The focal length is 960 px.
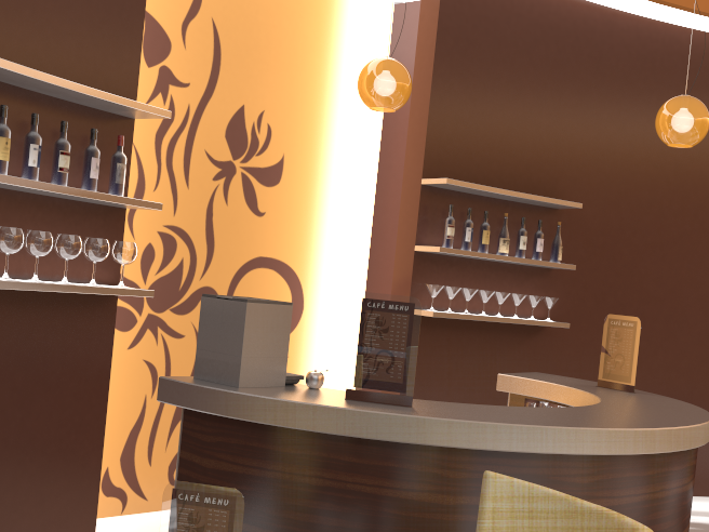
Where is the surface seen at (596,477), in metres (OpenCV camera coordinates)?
(0.91, 0.80, 3.56)

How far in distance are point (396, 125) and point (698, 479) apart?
3.75 meters

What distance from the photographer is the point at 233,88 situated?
622 centimetres

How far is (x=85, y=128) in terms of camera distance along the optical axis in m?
4.60

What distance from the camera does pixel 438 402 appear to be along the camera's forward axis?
3809 mm

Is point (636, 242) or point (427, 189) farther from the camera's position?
point (636, 242)

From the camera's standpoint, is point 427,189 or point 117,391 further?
point 427,189

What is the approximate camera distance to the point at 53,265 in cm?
449

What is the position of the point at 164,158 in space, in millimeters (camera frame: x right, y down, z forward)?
(-1146, -648, 5890)

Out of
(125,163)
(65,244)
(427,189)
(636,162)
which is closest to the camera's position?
(65,244)

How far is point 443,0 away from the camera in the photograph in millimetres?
6435

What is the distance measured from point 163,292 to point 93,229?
131 centimetres

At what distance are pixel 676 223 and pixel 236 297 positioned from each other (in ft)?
15.9

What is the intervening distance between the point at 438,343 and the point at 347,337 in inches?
31.8

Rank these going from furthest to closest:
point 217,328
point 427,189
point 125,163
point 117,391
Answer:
point 427,189 → point 117,391 → point 125,163 → point 217,328

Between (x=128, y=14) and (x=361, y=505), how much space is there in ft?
8.93

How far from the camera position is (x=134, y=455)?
5848mm

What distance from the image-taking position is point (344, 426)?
3384mm

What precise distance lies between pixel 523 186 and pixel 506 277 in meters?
0.67

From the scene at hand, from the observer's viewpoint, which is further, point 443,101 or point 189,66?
point 443,101

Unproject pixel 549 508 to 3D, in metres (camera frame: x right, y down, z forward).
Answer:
(0.57, 0.71, 2.77)

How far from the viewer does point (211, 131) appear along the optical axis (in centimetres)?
612

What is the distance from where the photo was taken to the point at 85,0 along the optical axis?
4.55 meters
